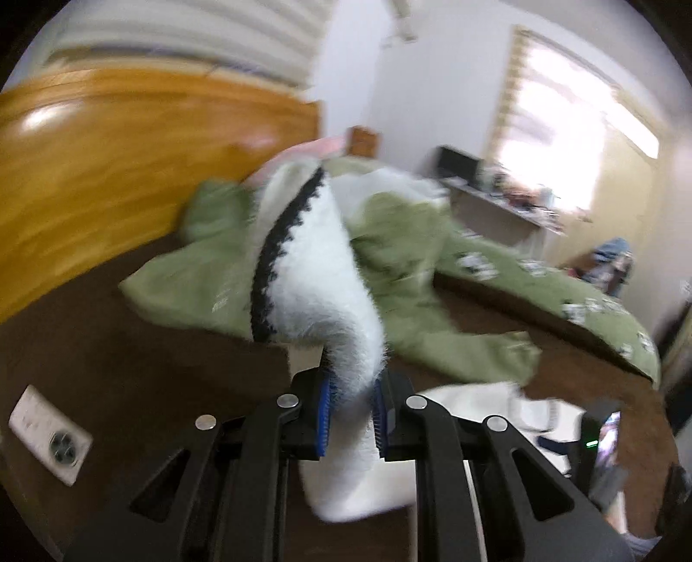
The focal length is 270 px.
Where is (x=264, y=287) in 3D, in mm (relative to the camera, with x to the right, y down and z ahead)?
(-26, 0, 81)

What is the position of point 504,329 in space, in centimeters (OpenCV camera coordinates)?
(43.3, 11.6, 64.1)

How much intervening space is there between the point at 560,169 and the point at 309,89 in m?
1.973

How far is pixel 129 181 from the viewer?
16.95 inches

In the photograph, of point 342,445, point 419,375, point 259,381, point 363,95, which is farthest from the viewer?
point 363,95

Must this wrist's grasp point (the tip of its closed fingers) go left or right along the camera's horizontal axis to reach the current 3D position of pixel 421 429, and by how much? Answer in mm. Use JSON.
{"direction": "right", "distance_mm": 21}

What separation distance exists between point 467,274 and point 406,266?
215 millimetres

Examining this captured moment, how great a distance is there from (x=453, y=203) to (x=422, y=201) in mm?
1403

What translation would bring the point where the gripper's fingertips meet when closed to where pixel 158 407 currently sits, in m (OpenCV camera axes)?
(-0.240, 0.118, 0.120)

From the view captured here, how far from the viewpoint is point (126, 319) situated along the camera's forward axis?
339 mm

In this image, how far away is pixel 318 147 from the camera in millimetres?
700

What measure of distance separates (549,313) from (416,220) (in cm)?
51.2

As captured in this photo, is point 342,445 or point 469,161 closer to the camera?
point 342,445

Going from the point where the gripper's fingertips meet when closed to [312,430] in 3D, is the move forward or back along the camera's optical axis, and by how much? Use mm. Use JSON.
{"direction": "back", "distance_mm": 63}

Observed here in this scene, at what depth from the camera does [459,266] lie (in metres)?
0.724

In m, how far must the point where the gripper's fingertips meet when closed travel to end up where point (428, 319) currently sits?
0.495

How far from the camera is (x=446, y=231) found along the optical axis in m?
0.820

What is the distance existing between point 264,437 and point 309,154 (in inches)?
30.42

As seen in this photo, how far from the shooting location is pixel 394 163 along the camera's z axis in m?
2.046

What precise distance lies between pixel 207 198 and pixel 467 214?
1.871 meters

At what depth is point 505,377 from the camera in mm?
463

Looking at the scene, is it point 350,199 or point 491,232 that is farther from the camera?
point 491,232

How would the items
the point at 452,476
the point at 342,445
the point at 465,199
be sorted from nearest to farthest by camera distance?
the point at 452,476, the point at 342,445, the point at 465,199

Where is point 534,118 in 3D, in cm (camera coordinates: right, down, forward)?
(149.4, -135.2, 141.0)

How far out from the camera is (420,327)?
1.668ft

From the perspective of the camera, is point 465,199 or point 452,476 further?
point 465,199

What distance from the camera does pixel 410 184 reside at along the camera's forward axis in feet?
2.350
